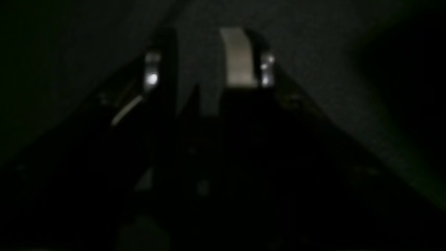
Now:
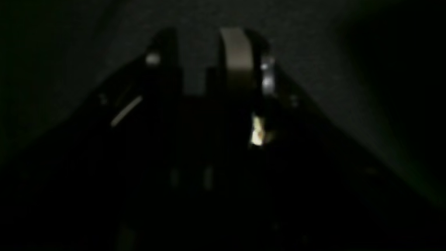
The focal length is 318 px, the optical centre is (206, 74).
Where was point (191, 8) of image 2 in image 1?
[218, 43]
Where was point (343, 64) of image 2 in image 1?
[357, 83]
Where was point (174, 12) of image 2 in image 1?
[203, 48]
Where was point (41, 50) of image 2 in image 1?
[91, 89]
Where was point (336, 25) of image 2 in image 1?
[349, 49]
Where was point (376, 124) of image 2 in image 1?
[392, 136]
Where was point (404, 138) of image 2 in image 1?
[420, 148]
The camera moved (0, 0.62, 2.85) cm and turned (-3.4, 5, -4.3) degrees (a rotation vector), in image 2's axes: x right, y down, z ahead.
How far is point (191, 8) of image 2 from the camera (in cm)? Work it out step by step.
Same point in image 1: (218, 43)
Lens distortion: small
Without the rotation = (218, 43) rotated by (3.4, -5, 4.3) degrees = (193, 24)
Shift in y = 24 − 8 = 16 px
Pixels from centre = 24 − 74 = -50 px
Depth = (focal length × move down − pixels from centre × move ahead) / shift = (318 × 0.62 − (-50) × 2.85) / 16 = (197.16 − (-142.5)) / 16 = 339.66 / 16 = 21.2 cm
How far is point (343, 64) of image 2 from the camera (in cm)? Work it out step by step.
Same point in image 1: (357, 83)
Lens distortion: small
Without the rotation = (357, 83) rotated by (3.4, -5, 4.3) degrees = (324, 74)
Shift in x = 324 − 343 = -19 px
Pixels from centre = 324 − 206 = 118 px
Depth = (focal length × move right − pixels from centre × move ahead) / shift = (318 × 0 − 118 × 2.85) / (-19) = (0 − 336.3) / (-19) = -336.3 / (-19) = 17.7 cm
